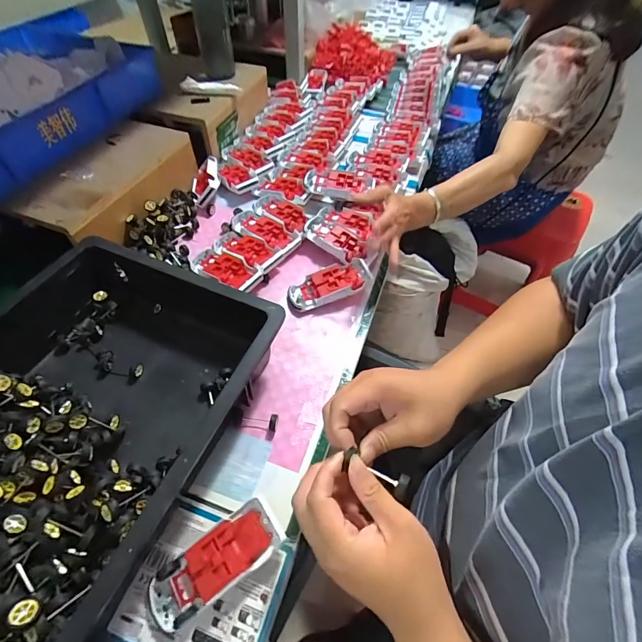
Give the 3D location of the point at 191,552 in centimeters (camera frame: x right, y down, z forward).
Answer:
(-12.5, 22.3, 33.9)

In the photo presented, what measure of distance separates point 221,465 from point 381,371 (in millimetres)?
225

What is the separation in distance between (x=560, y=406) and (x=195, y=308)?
0.455 metres

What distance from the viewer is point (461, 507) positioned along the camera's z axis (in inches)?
13.89

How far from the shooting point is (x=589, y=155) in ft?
2.744

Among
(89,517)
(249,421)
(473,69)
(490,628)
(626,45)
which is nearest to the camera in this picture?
(490,628)

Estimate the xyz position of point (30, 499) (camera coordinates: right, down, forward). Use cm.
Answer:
(-26.1, 16.1, 31.8)

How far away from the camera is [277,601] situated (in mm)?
339

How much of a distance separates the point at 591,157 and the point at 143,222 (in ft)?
3.280

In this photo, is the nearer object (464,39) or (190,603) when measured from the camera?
(190,603)

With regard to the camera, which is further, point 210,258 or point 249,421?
point 210,258

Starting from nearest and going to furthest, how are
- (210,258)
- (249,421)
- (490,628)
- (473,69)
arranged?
(490,628), (249,421), (210,258), (473,69)

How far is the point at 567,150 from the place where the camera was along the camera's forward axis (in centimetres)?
79.4

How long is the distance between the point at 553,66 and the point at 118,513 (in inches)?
36.15

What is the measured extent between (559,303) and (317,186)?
440 millimetres

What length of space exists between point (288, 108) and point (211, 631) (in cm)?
96.3

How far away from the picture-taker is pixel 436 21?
1.378m

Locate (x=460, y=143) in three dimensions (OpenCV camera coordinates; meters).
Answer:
(0.427, -0.542, 1.078)

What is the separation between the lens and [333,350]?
1.665 ft

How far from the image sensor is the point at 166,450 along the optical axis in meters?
0.409

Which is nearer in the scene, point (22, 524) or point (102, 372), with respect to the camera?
point (22, 524)

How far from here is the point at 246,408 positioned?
0.439 meters

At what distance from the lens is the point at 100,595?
0.270 metres
